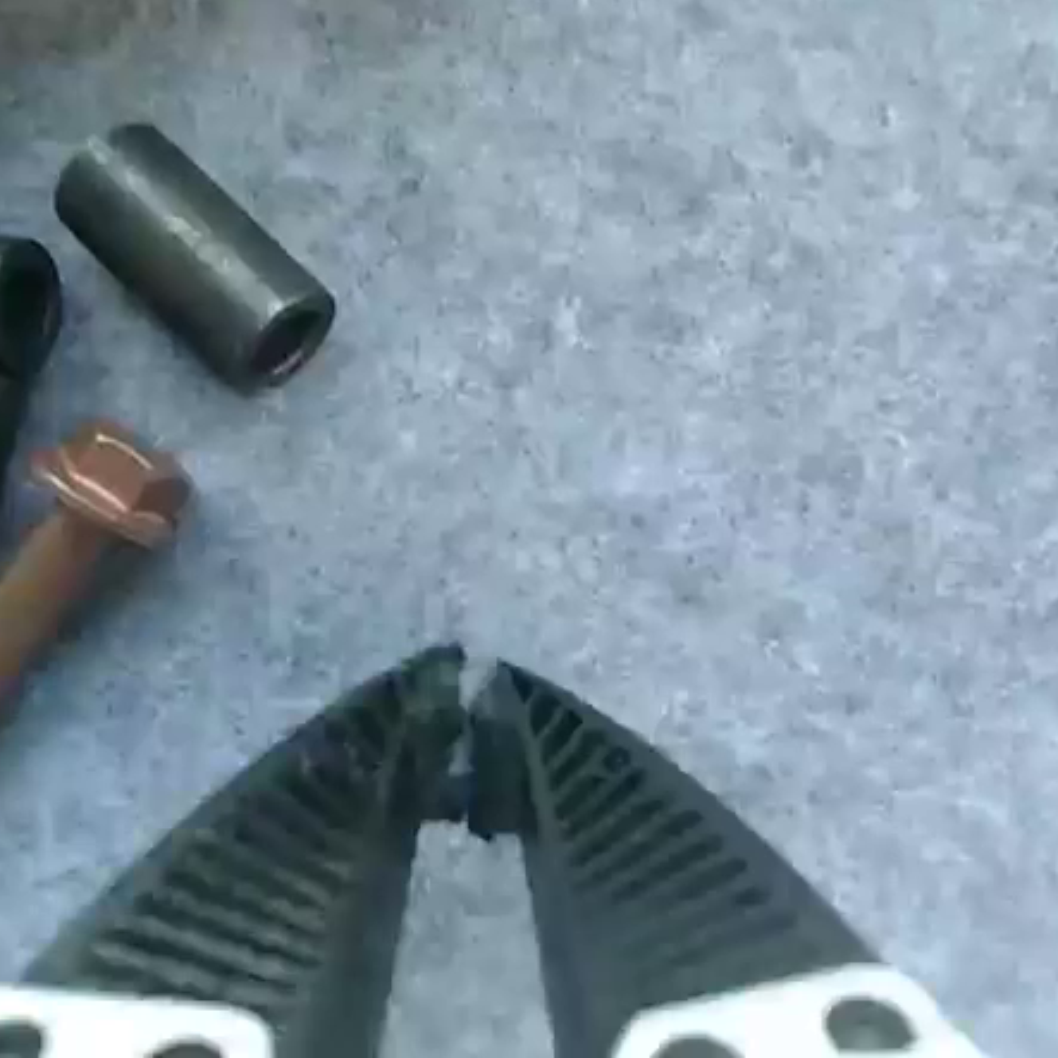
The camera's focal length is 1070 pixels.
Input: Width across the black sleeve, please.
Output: Approx. 1.7 cm.
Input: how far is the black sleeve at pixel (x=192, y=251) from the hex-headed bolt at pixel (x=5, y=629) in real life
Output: Approx. 5.0 cm.
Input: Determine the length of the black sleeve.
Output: Approx. 3.8 cm.
